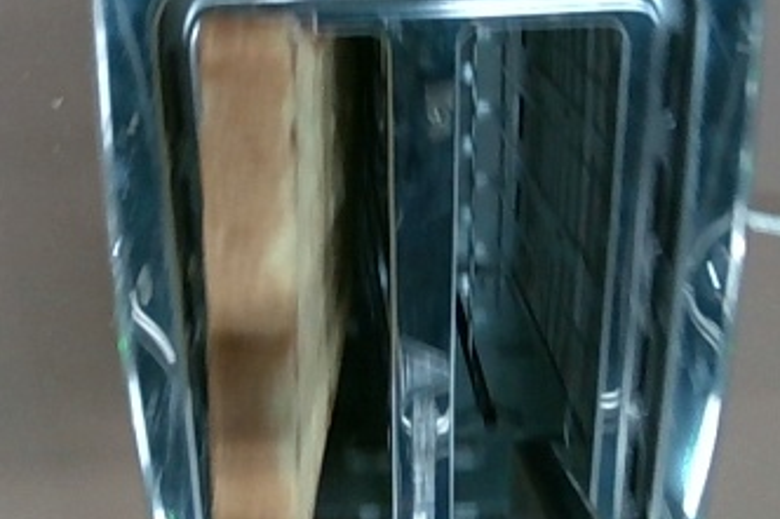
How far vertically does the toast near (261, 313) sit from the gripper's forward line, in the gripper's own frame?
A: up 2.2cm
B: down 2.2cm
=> A
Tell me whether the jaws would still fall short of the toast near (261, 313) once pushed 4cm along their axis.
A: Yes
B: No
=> B
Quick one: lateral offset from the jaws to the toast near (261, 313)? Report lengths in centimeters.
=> right 0.3cm
